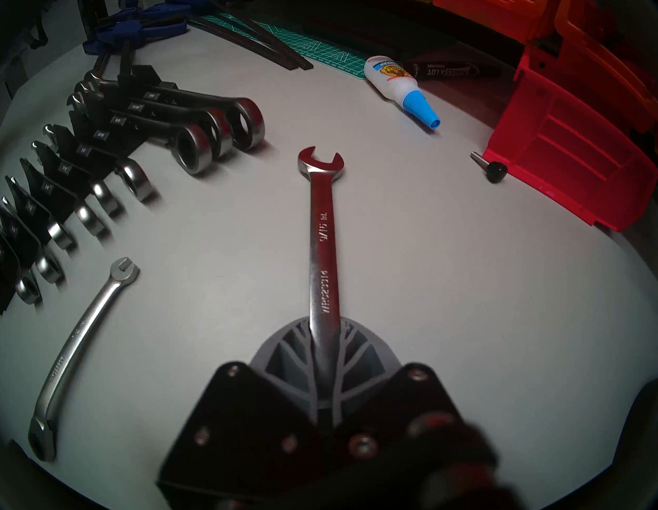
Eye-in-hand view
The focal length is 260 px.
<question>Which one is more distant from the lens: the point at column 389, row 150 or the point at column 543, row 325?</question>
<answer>The point at column 389, row 150 is further away.</answer>
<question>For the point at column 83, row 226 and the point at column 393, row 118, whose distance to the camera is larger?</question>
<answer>Probably the point at column 393, row 118.</answer>
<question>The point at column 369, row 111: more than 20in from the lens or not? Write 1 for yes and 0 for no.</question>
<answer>0</answer>
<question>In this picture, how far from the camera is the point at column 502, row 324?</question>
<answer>It's 4.9in away.</answer>
